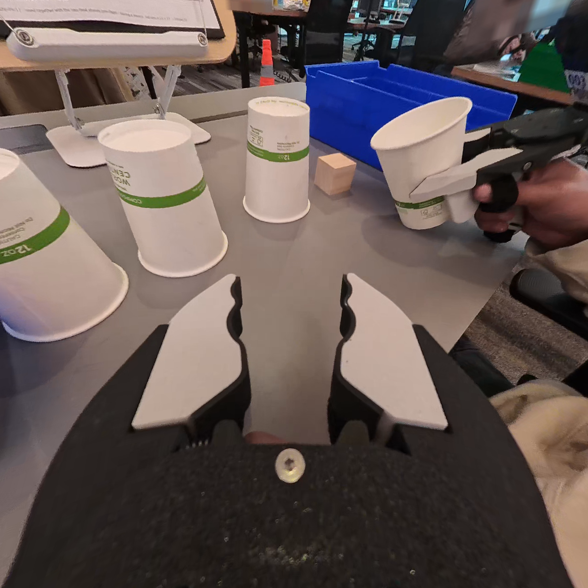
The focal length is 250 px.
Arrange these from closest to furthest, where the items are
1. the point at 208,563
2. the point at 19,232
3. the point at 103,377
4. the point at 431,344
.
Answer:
the point at 208,563, the point at 431,344, the point at 19,232, the point at 103,377

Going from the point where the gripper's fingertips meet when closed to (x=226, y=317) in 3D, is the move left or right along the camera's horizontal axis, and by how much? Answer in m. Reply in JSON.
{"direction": "left", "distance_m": 0.025}

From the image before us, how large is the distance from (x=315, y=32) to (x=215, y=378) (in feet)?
10.850

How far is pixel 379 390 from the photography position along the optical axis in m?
0.068

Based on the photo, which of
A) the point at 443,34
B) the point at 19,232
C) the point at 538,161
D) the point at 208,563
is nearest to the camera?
the point at 208,563

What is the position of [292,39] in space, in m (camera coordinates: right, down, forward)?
(-0.014, -2.523, 2.450)

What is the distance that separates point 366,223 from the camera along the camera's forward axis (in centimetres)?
31.9

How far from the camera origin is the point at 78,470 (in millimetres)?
52

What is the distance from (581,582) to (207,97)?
0.871 m

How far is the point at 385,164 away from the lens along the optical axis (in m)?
0.267

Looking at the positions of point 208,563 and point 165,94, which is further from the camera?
point 165,94

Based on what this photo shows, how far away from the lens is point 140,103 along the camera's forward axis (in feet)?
1.746

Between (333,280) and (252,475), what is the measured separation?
0.706 feet

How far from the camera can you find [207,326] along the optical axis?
89 millimetres

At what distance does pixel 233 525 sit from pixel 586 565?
0.805 ft

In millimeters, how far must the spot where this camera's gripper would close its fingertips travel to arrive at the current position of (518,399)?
329

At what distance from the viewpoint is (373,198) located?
1.181 feet

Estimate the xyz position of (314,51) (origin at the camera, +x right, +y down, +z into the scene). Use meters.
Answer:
(0.204, -2.349, 2.394)

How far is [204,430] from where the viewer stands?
0.212 ft

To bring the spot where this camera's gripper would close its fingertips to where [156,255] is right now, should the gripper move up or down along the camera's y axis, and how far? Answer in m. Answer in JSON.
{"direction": "up", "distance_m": 0.026}

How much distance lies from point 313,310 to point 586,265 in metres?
0.272

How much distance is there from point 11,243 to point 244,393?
0.174 m

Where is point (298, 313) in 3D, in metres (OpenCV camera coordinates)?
(0.004, 0.017, 0.223)

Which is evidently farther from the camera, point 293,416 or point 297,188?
point 297,188

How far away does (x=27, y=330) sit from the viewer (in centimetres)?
18.2

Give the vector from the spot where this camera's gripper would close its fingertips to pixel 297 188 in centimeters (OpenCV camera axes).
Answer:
(0.5, -11.3, 14.4)

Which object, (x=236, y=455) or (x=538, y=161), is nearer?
(x=236, y=455)
